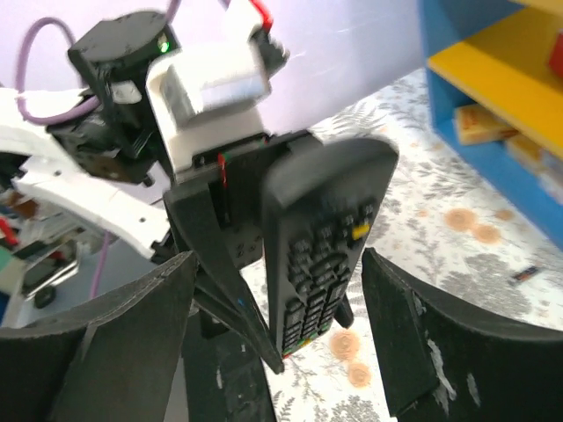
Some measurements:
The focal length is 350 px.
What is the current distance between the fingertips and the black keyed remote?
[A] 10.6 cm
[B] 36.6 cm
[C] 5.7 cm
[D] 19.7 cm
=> C
